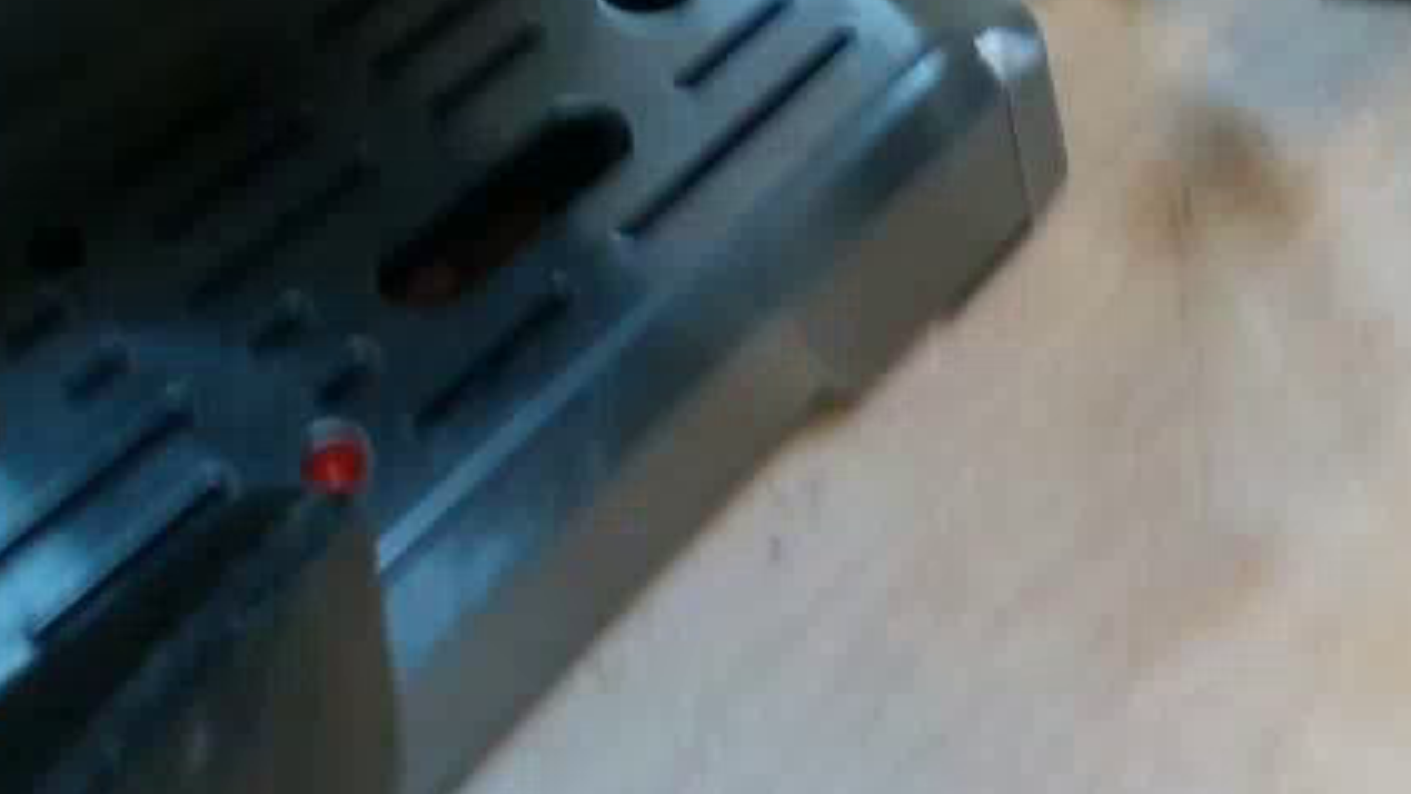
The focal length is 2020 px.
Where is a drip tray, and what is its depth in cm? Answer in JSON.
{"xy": [605, 158], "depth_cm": 36.6}
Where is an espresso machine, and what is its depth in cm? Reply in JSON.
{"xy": [385, 181], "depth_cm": 35.7}
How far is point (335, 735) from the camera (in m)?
0.108
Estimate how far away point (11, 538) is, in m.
0.308
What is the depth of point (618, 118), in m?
0.371
